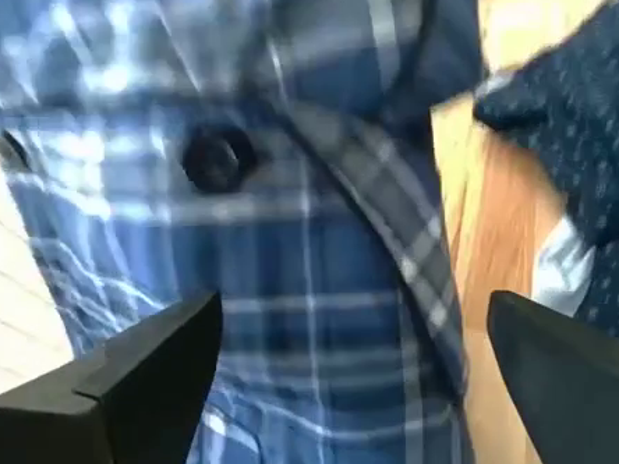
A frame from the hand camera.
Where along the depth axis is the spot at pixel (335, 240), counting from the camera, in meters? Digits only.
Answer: 0.110
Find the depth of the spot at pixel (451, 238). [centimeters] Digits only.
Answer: 28.9
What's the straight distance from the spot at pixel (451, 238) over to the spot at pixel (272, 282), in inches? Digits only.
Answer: 7.9
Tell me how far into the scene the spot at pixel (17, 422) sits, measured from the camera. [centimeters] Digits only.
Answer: 4.3
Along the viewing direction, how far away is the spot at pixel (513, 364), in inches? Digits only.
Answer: 3.7
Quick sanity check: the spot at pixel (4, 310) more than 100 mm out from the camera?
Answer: Yes
